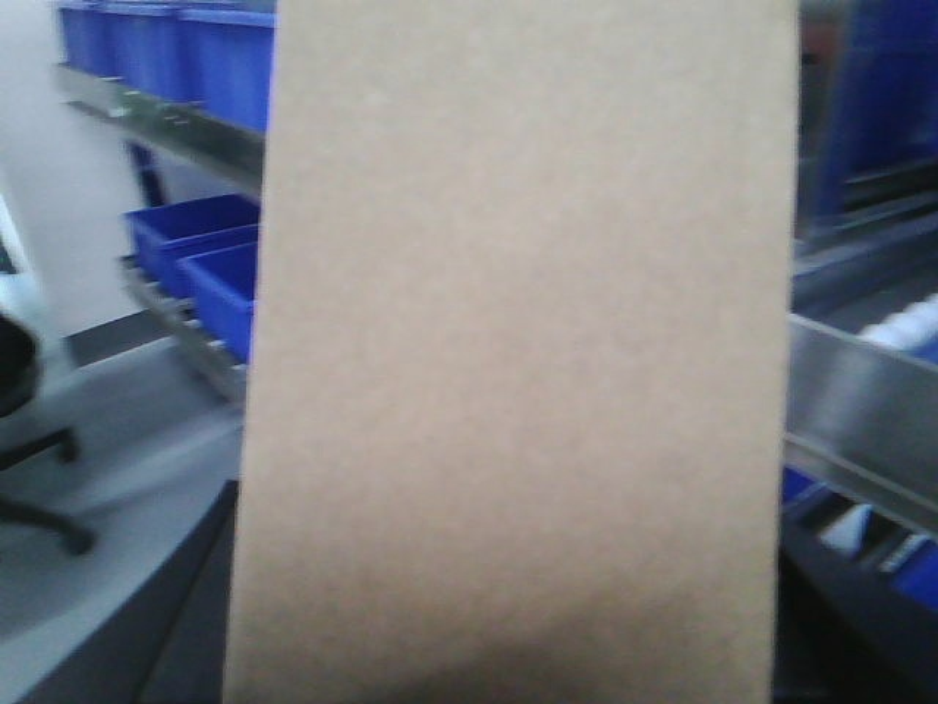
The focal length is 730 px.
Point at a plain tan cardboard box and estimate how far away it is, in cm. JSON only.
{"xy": [516, 409], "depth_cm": 7.7}
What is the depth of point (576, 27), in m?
0.07
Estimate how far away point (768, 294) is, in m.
0.08
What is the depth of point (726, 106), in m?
0.08
